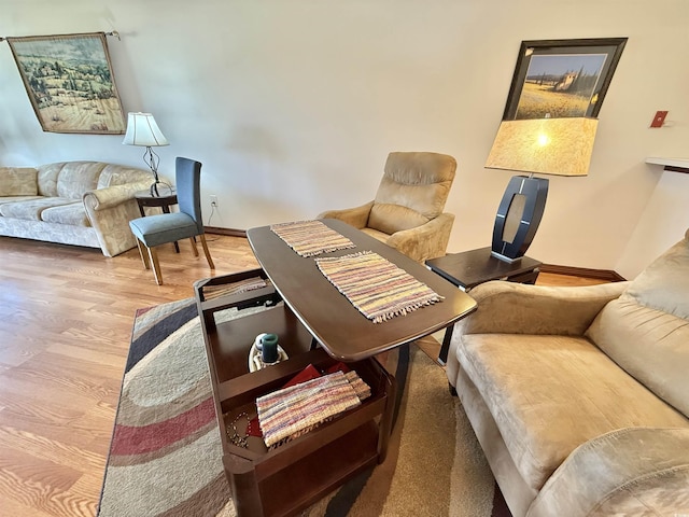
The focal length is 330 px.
So how long's the sofa cushion located at (556, 396) (m)?
Answer:
0.659
Which of these is closer to the viewer: the sofa cushion located at (556, 396) or the recliner armchair located at (408, 205)?
Answer:
sofa cushion
Give an estimate of the distance between the woven table runner located at (376, 284) and the recliner armchair located at (408, 205). Measure in m.
Answer:
1.040
